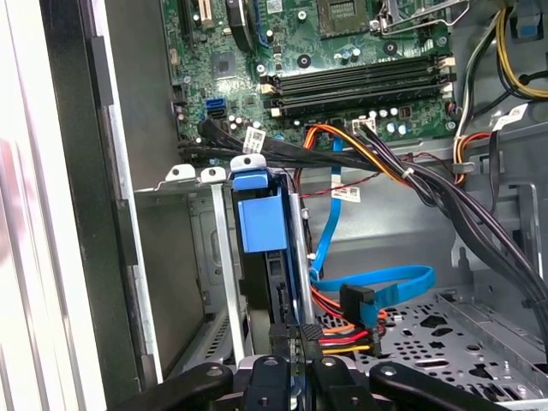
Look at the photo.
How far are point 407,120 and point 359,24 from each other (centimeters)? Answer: about 9.3 cm
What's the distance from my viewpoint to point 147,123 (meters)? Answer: about 0.234 m
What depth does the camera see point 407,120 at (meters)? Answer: about 0.293 m
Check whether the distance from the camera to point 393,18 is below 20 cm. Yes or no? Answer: no
